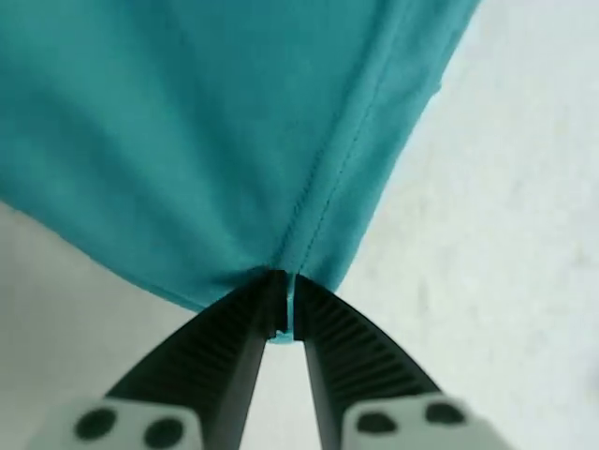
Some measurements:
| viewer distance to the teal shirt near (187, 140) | 0.137 m |
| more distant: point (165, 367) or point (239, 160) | point (239, 160) |
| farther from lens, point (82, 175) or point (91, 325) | point (91, 325) |
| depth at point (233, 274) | 0.146 m |
